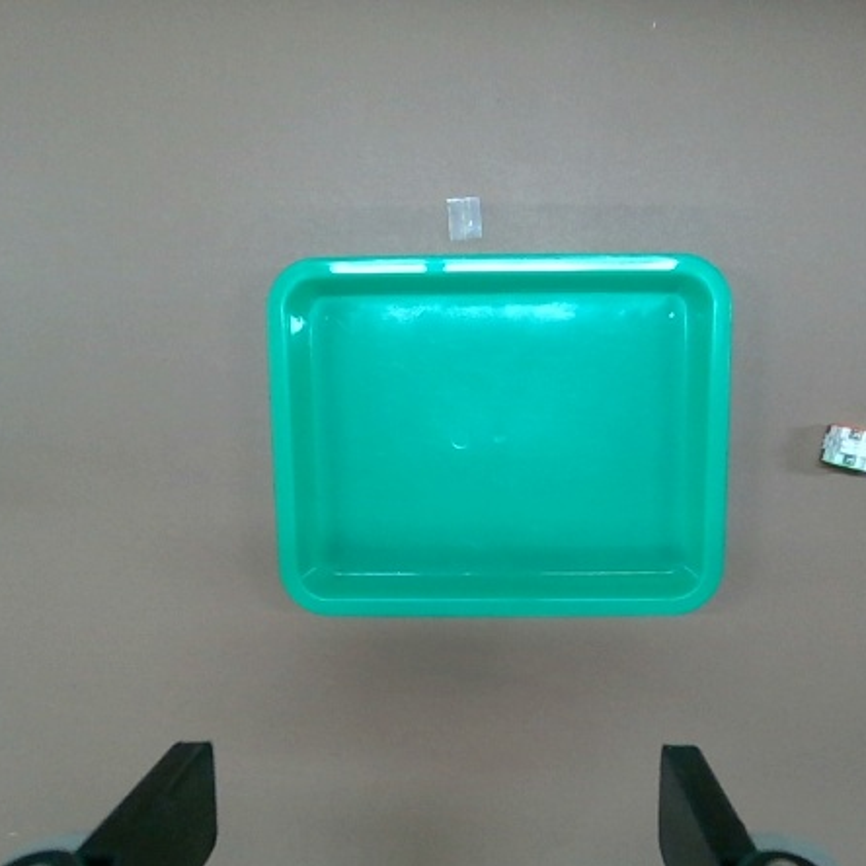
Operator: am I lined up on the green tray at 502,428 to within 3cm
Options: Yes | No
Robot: No
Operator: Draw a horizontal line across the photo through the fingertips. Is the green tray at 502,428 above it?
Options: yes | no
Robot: yes
